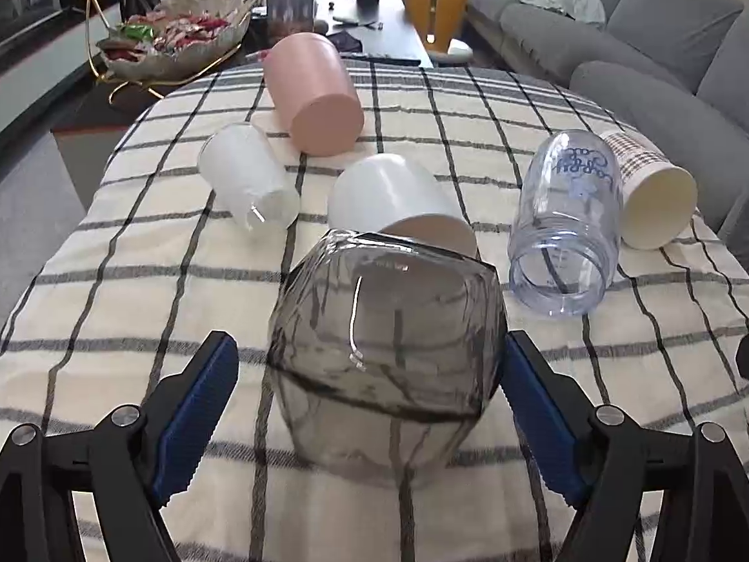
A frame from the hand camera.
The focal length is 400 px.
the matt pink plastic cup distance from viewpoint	283 millimetres
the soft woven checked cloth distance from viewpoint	118 millimetres
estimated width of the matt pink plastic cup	64 millimetres
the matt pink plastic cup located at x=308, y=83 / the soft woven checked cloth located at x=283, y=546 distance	289 millimetres
